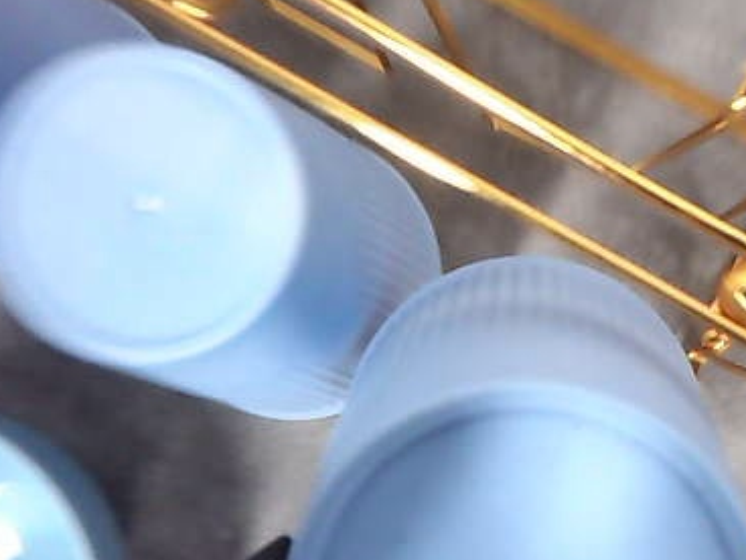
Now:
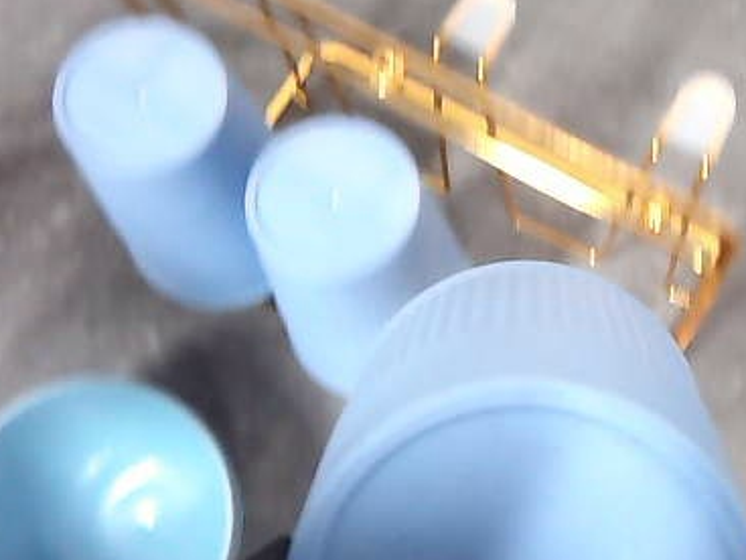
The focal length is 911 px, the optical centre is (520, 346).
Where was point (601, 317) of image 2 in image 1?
moved
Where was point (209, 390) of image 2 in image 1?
[62, 366]
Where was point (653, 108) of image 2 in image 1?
out of view
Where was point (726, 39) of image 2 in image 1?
out of view
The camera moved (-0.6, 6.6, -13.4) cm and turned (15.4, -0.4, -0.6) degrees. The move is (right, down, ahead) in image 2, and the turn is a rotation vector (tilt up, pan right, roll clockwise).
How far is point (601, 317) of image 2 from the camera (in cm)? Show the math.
Same point in image 1: it moved, so can't triangulate
Depth by eye ≈ 12.7 cm
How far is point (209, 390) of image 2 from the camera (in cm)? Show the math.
Same point in image 1: (62, 366)
Lens distortion: small
Without the rotation = (62, 366) rotated by (-15.4, 0.4, 0.6) degrees = (49, 613)
Parallax in y = 613 - 390 = 223 px
Pixels from centre = 613 - 346 = 267 px
Depth = (focal length * move down - pixels from centre * move ahead) / parallax = (911 * 6.6 - 267 * (-13.4)) / 223 = (6012.6 - (-3577.8)) / 223 = 9590.4 / 223 = 43.0 cm
